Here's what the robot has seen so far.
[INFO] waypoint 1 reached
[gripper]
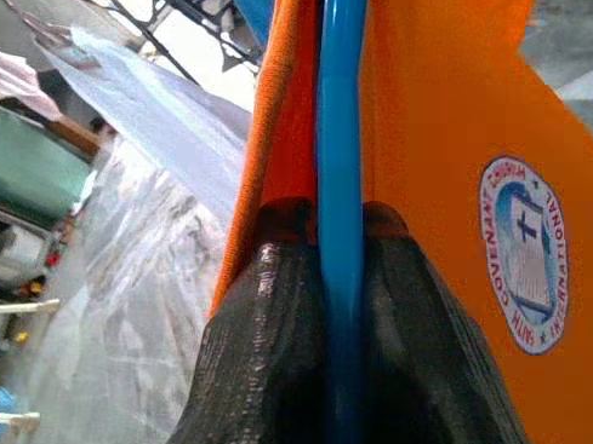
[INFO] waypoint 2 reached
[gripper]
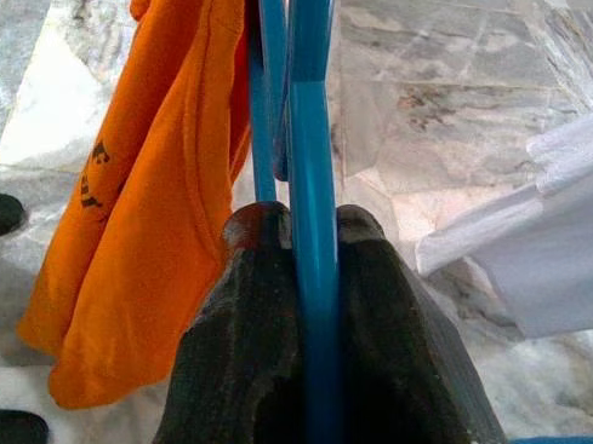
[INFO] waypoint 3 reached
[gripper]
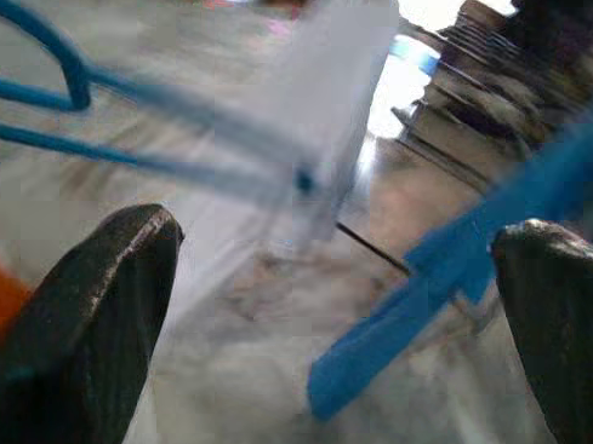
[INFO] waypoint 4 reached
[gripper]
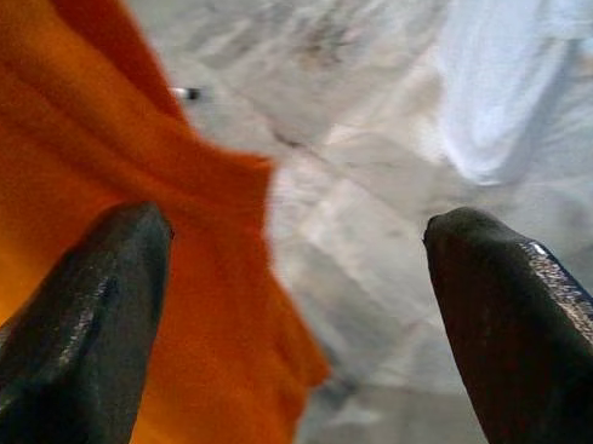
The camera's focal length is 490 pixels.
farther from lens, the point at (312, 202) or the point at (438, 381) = The point at (312, 202).
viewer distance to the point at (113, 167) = 0.107 metres.
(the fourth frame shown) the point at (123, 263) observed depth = 0.074 metres.
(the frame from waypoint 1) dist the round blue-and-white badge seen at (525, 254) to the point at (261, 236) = 0.125 metres.
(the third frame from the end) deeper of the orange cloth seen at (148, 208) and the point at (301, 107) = The orange cloth seen at (148, 208).
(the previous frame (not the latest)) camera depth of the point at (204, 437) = 0.824 metres.
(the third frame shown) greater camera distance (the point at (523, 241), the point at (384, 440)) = The point at (384, 440).
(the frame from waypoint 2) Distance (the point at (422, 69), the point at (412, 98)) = 0.117 metres.
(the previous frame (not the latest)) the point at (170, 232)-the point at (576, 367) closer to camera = The point at (576, 367).
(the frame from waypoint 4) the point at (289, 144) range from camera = 0.982 metres.
